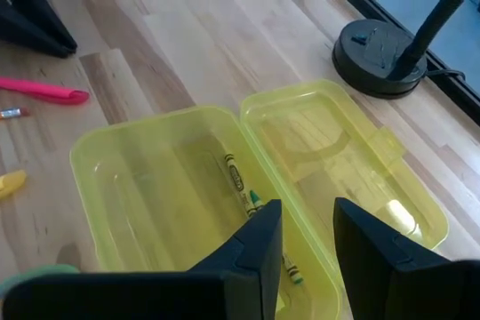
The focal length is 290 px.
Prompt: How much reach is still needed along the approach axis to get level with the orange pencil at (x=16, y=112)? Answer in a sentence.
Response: The forward distance from the fingertips along the approach axis to the orange pencil at (x=16, y=112) is 17.5 centimetres.

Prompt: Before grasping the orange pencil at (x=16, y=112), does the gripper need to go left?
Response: yes

